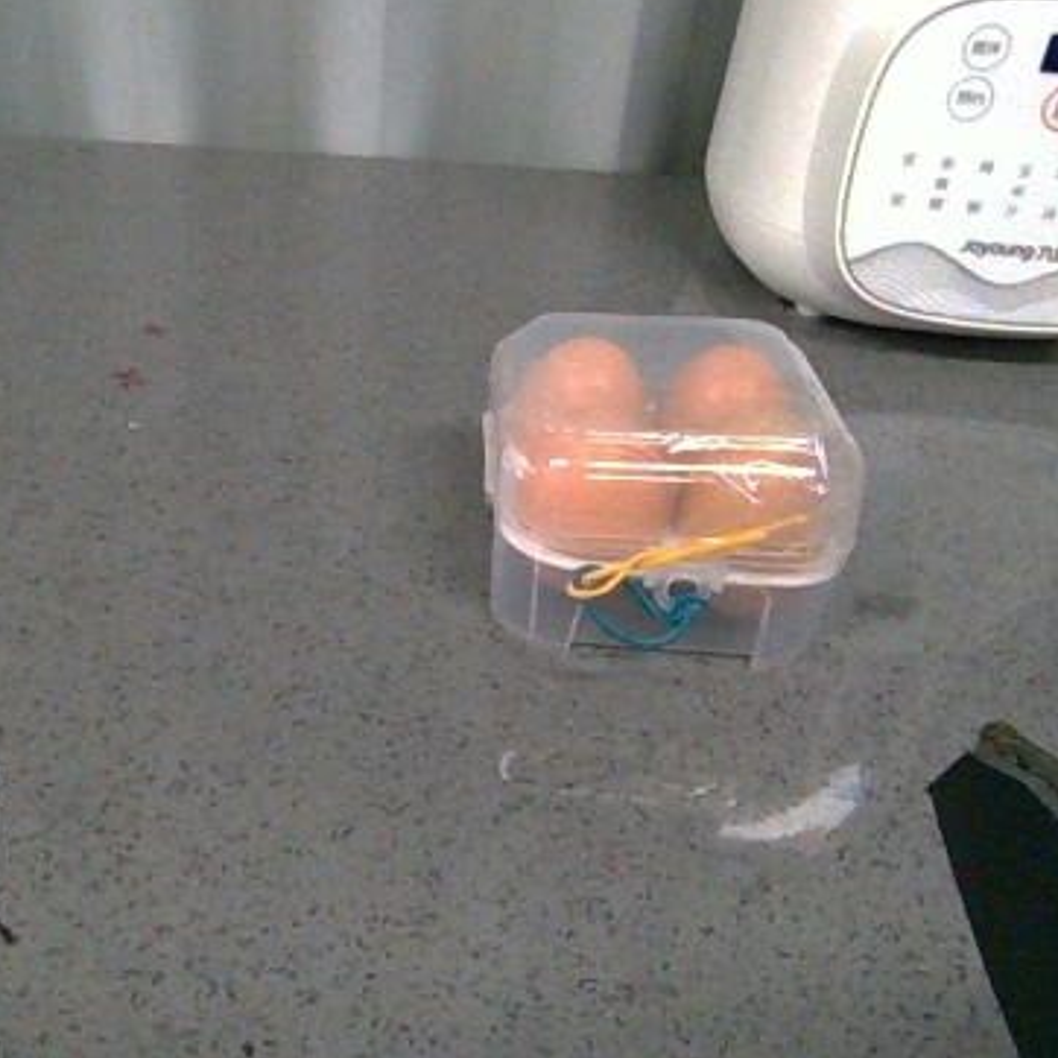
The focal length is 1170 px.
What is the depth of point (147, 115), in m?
0.75
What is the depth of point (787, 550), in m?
0.31
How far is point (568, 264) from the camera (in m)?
0.60
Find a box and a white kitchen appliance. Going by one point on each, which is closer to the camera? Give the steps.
Box: pixel (670, 457), depth: about 31.1 cm
White kitchen appliance: pixel (1001, 80), depth: about 45.0 cm
Comparison: 31.1 < 45.0
Closer: box
